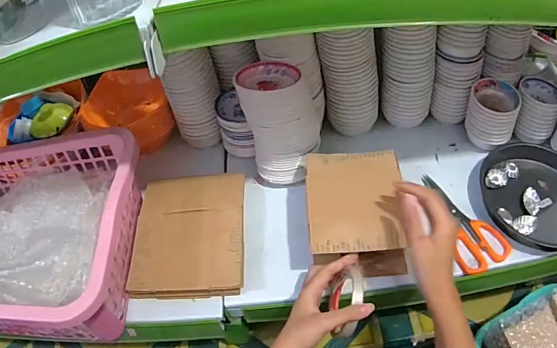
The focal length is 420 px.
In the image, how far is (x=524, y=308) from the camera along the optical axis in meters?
0.474

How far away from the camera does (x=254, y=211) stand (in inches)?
25.32

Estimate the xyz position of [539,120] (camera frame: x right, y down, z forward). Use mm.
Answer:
(456, -96, 619)

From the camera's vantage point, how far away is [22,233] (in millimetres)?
524

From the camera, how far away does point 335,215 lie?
0.522 metres

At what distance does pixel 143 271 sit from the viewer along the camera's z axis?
535 millimetres

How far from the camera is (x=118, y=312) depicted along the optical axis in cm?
49.9

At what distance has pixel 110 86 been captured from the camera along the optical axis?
72.6cm

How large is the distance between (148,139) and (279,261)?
0.302 m

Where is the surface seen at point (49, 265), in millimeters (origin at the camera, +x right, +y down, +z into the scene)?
(-284, 111, 448)

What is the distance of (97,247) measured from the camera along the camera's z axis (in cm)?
44.1

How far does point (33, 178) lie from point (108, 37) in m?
0.432

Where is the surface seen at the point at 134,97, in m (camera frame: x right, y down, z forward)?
(-0.272, -0.146, 0.743)

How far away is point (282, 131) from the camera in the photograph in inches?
23.61
